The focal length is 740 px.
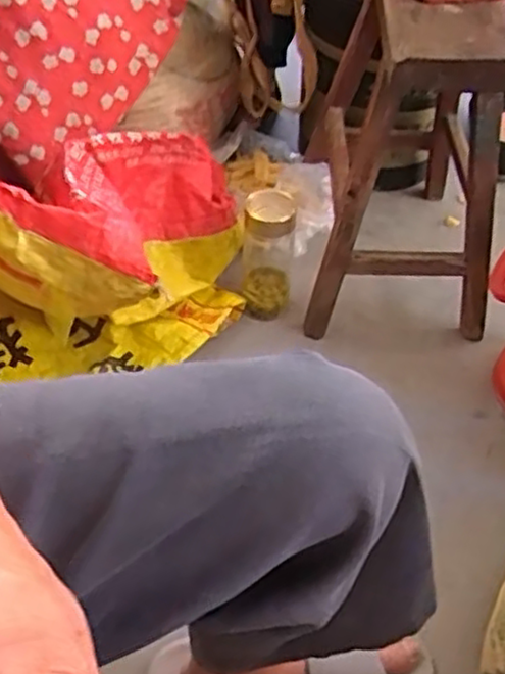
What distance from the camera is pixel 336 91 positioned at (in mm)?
1230

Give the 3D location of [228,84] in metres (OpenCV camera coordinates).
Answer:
(-0.042, -0.432, 1.273)

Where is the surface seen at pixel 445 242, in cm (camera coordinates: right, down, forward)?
(32.0, -15.6, 122.4)

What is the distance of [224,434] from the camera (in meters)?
0.367

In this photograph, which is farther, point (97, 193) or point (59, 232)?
point (97, 193)

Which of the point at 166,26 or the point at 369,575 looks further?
the point at 166,26

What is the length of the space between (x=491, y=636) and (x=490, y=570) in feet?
0.499

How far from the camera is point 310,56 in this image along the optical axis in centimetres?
120.3

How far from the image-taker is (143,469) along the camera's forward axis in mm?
369

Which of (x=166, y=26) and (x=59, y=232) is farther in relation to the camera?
(x=166, y=26)

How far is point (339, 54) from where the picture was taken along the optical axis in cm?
115.5

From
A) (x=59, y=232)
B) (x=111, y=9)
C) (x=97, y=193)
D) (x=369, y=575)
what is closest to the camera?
(x=369, y=575)

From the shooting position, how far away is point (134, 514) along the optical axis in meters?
0.371

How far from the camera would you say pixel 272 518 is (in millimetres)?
366

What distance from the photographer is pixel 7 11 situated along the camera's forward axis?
100.6 centimetres

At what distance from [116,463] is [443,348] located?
2.573ft

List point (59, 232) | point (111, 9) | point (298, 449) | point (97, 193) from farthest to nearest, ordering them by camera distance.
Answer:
point (111, 9), point (97, 193), point (59, 232), point (298, 449)

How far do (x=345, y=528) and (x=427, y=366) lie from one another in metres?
0.699

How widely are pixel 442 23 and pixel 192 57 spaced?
48.5cm

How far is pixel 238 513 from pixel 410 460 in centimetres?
10.6

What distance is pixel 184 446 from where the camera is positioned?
1.203 ft

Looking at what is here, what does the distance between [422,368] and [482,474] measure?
0.195 meters

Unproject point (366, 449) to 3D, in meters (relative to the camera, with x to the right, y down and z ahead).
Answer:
(0.058, 0.057, 0.374)
